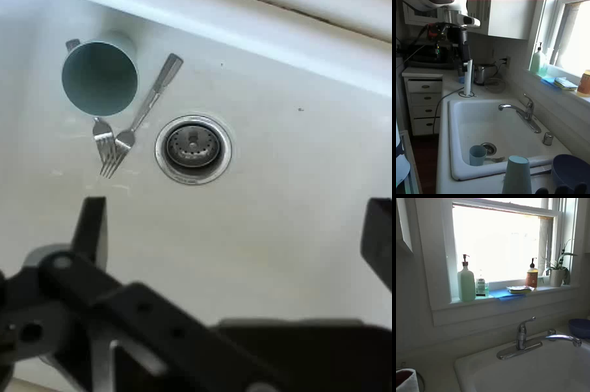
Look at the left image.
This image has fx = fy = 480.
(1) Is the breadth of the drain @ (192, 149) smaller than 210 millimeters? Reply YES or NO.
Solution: YES.
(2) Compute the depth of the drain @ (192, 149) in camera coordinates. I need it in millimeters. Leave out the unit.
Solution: 551
